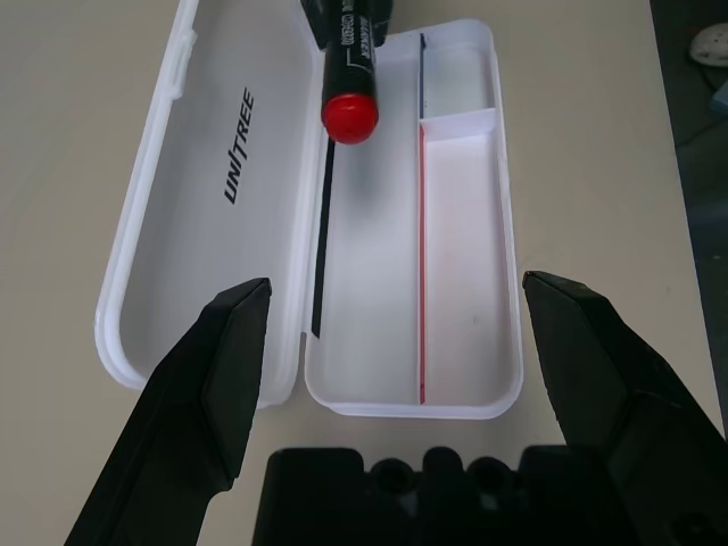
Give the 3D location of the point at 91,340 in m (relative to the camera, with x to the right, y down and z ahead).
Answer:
(-0.140, 0.033, 0.228)

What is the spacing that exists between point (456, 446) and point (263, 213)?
11.8 cm

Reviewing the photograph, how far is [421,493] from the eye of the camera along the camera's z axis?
0.06 m

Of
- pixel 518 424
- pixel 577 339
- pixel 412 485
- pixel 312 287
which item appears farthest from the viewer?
pixel 312 287

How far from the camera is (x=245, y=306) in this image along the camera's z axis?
0.10 metres

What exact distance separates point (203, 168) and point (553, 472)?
13.7cm

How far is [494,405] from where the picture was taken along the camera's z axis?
0.17 m

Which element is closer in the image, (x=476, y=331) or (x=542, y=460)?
(x=542, y=460)

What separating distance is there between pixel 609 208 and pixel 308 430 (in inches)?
6.13

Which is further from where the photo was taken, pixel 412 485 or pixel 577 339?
pixel 577 339

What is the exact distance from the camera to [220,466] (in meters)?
0.09

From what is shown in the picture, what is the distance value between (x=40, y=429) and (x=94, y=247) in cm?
9.8

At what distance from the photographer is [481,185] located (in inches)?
8.10

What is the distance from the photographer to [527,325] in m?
0.18

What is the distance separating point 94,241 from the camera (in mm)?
256

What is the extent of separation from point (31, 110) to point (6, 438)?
238 mm

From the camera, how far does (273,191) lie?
194 mm

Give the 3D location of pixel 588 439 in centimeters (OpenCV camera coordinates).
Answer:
(4.4, 3.2, 8.8)

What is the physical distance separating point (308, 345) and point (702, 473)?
0.15 m

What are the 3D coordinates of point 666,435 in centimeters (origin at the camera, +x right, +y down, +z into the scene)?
(4.8, 2.5, 7.1)

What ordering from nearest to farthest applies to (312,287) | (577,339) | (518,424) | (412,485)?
(412,485), (577,339), (518,424), (312,287)

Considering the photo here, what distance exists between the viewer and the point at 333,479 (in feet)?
0.20

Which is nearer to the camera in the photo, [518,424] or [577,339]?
[577,339]
